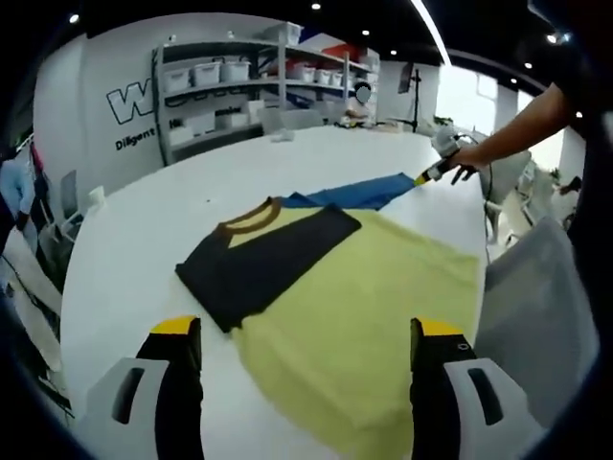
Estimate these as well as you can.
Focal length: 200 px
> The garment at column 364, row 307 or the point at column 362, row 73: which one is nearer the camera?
garment at column 364, row 307
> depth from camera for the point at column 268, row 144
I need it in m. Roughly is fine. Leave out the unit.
0.9
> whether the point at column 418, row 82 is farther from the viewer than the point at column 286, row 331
yep
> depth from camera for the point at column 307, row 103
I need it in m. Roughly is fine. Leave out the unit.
3.3
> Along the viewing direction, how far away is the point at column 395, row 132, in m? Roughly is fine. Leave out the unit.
1.4
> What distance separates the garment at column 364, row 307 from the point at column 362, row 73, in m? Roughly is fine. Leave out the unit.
5.2
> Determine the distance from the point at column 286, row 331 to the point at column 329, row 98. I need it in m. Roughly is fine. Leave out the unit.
4.4
